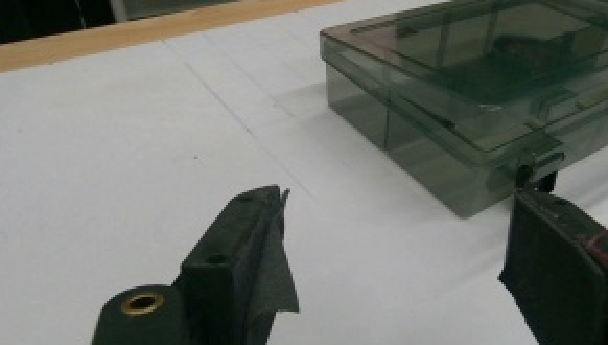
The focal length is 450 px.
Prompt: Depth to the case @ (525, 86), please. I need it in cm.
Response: 19 cm

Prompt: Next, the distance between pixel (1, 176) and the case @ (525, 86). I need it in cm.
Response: 26 cm

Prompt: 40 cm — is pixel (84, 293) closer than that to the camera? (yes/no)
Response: Yes

